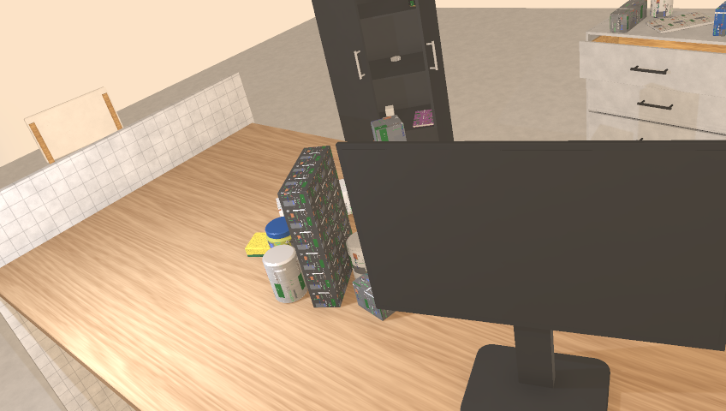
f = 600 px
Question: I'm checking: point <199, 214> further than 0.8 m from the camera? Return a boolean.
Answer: true

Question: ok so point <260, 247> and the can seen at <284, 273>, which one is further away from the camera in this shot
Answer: point <260, 247>

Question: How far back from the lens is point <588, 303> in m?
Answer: about 0.84 m

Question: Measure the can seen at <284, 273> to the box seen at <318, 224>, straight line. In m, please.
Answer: about 0.16 m

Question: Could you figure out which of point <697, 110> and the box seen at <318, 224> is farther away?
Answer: point <697, 110>

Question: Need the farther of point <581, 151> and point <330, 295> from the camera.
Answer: point <330, 295>

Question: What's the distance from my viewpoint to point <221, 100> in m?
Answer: about 2.13 m

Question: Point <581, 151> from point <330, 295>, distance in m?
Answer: about 0.67 m

